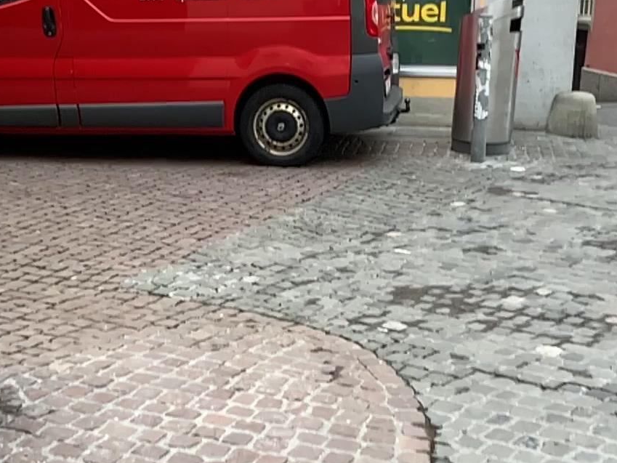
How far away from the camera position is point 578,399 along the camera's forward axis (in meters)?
4.03

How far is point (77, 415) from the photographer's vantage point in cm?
374

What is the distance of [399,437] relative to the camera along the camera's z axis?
369 centimetres

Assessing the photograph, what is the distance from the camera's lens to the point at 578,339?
4689 millimetres
